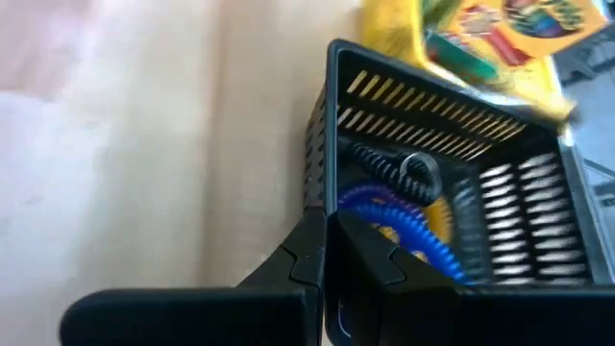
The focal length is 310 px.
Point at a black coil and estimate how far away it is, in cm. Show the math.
Location: (417, 185)
Opposite edges: (358, 143), (439, 195)
Apparent size = √((439 − 358)² + (195 − 143)²) = 96 px
Actual size ≈ 5.5 cm
Depth = focal length × actual size ÷ apparent size = 310 × 5.5 ÷ 96 = 17.8 cm
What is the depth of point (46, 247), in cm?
10.2
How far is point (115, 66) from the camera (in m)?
0.128
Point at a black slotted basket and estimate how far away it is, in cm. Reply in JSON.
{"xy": [526, 241], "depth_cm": 18.7}
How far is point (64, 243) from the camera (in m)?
0.105
